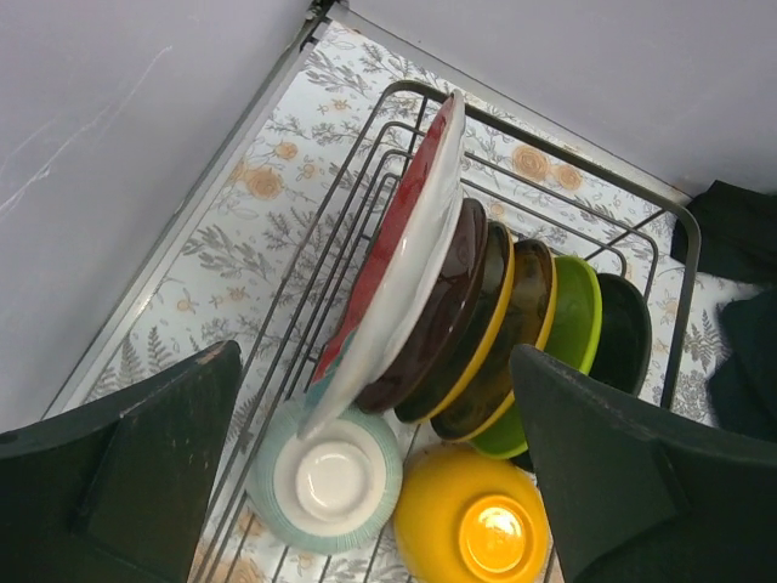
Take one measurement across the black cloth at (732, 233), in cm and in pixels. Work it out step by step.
True size ≈ 9.0 cm
Opposite edges: (732, 185), (732, 278)
Size in pixels = 278 − 185 = 93 px
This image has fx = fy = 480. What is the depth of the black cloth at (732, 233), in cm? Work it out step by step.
Distance = focal length × true size / size in pixels = 480 × 9.0 / 93 = 46.5 cm
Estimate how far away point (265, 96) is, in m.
0.455
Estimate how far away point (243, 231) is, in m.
0.399
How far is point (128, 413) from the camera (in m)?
0.087
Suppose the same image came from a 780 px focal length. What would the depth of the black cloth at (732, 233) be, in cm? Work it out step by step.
Distance = focal length × true size / size in pixels = 780 × 9.0 / 93 = 75.5 cm
